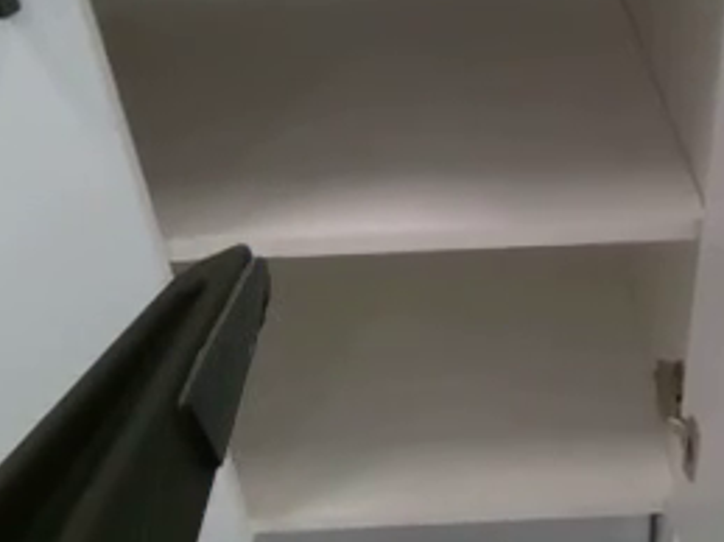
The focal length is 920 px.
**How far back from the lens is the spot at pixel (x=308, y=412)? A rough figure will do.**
approx. 87 centimeters

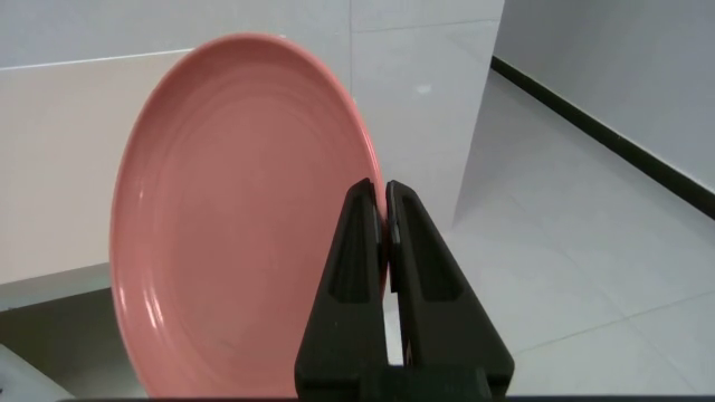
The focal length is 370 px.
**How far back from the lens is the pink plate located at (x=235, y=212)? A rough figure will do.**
approx. 17 centimeters

